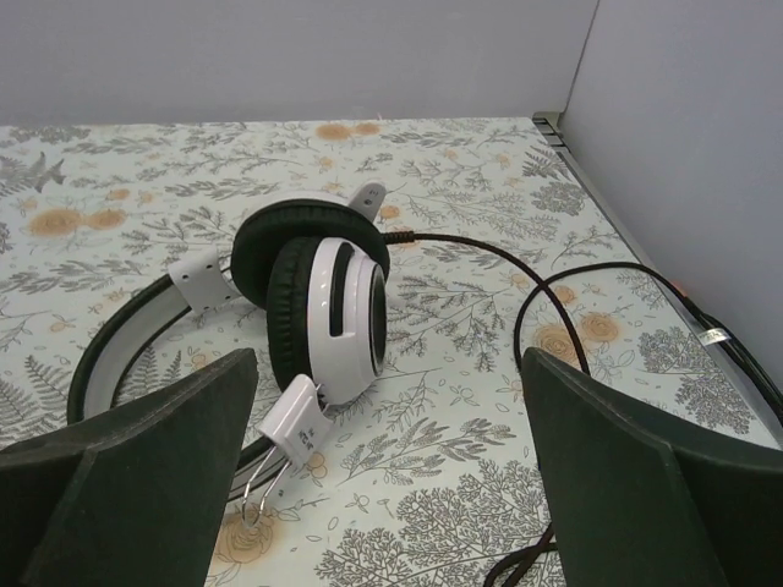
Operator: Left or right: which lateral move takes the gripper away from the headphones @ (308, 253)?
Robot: right
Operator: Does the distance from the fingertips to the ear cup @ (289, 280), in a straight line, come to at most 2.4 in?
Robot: Nope
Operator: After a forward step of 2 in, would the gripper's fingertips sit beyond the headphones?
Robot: Nope
